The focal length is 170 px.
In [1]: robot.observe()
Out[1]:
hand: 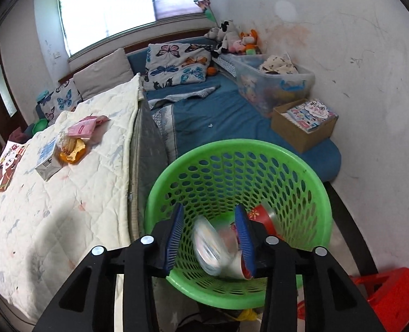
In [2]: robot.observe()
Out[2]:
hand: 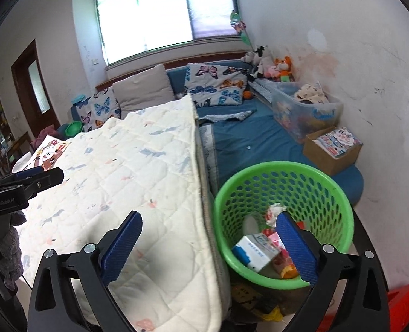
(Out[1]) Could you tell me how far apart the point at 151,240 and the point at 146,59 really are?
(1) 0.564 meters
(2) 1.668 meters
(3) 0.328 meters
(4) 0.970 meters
(2) 1.668 meters
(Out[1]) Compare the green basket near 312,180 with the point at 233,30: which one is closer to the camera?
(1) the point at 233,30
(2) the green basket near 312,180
(2) the green basket near 312,180
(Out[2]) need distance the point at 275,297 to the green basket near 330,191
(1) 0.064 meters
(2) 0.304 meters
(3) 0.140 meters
(2) 0.304 meters
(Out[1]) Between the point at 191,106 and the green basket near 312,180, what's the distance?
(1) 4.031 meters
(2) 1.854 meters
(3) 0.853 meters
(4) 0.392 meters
(3) 0.853 meters
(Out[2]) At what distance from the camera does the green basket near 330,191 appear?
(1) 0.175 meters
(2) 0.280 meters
(2) 0.280 meters
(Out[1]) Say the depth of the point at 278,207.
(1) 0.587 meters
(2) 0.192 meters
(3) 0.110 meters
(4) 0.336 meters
(4) 0.336 meters
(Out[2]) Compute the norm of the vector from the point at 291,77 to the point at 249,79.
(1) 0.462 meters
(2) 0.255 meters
(1) 0.462 meters
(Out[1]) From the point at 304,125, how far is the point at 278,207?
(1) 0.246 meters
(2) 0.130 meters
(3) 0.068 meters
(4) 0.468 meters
(4) 0.468 meters
